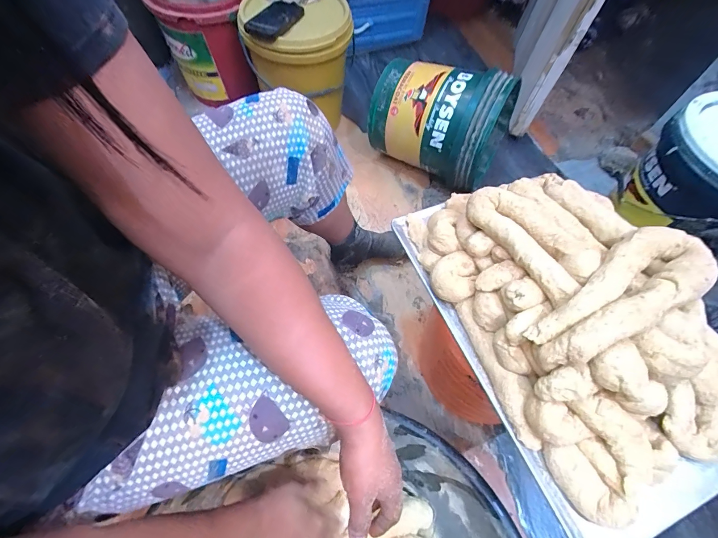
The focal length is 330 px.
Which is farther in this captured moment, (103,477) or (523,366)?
(523,366)

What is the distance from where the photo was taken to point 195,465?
0.32 m

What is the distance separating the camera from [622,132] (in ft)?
3.60

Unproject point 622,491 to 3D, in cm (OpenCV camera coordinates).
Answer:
(25.1, 21.2, 31.6)

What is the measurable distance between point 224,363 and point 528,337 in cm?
31.9

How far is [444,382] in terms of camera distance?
24.16 inches

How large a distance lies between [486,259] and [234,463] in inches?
14.63

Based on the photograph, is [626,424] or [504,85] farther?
[504,85]

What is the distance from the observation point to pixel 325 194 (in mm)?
560

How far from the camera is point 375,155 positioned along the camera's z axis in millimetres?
1086

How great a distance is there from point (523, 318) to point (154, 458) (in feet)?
1.30

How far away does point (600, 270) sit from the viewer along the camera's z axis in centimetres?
34.9

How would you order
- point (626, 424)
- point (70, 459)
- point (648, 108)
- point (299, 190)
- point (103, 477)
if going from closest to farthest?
point (70, 459) → point (103, 477) → point (626, 424) → point (299, 190) → point (648, 108)

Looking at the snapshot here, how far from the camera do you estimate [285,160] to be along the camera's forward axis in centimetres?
44.7

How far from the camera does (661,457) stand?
334mm

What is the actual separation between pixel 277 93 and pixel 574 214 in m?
0.42

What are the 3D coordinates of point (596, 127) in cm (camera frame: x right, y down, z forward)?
(81.3, -48.5, 113.3)

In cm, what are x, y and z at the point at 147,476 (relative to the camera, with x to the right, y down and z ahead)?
(-19.6, 19.2, 30.6)

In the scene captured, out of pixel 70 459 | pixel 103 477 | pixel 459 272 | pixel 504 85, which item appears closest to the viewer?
pixel 70 459

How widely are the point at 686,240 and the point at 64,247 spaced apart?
0.57m

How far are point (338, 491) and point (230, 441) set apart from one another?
0.37 meters

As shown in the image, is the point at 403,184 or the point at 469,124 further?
the point at 403,184

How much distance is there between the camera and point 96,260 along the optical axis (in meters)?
0.23
